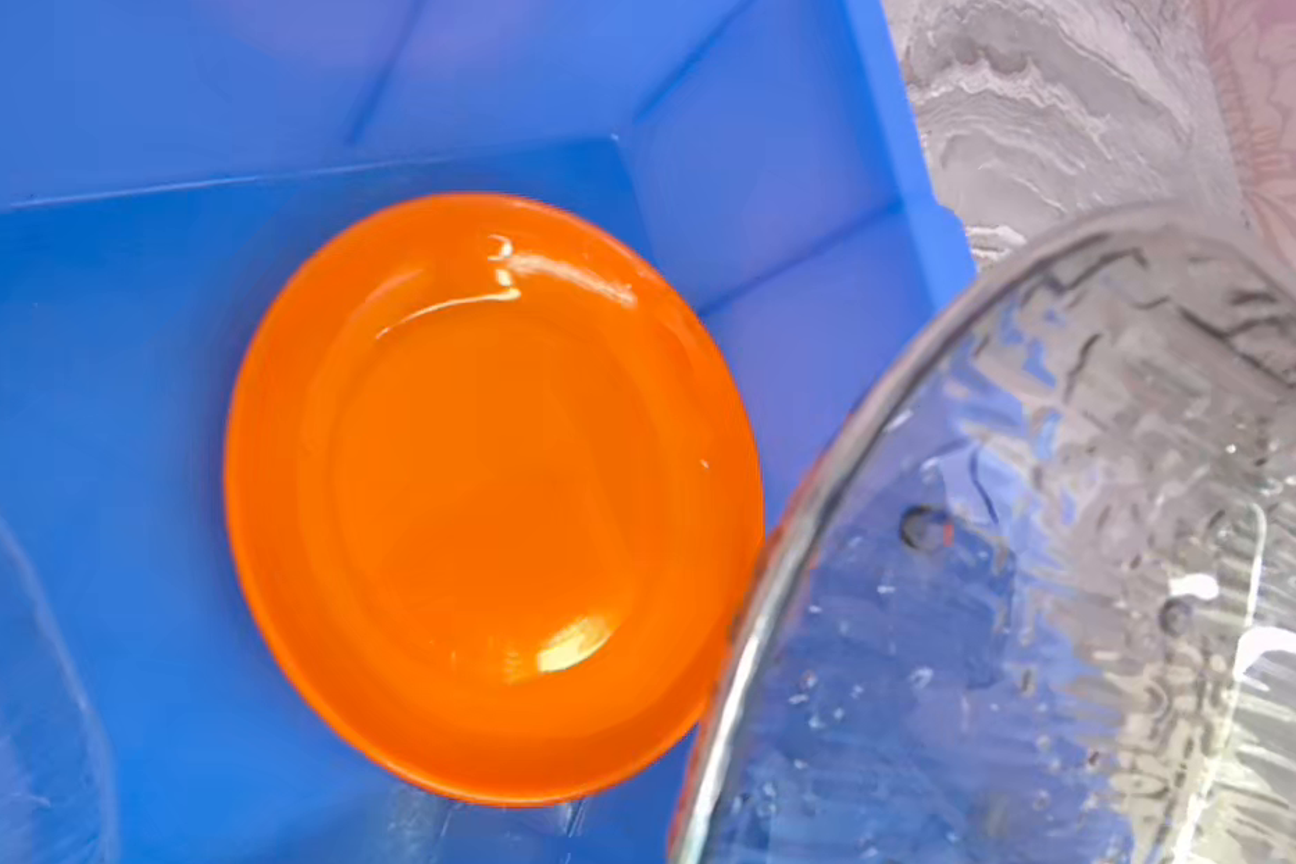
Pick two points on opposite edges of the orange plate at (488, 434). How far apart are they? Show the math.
True size: about 14.6 cm
Opposite edges: (397, 773), (579, 220)
Apparent size = sqrt((579 - 397)^2 + (773 - 220)^2) = 582 px
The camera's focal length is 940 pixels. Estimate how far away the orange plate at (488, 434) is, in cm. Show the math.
Distance from the camera = focal length * true size / apparent size = 940 * 14.6 / 582 = 23.6 cm
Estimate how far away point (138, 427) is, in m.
0.217
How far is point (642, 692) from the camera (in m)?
0.258
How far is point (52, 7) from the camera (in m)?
0.156
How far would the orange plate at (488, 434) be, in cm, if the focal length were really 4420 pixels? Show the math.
Distance from the camera = focal length * true size / apparent size = 4420 * 14.6 / 582 = 110.9 cm
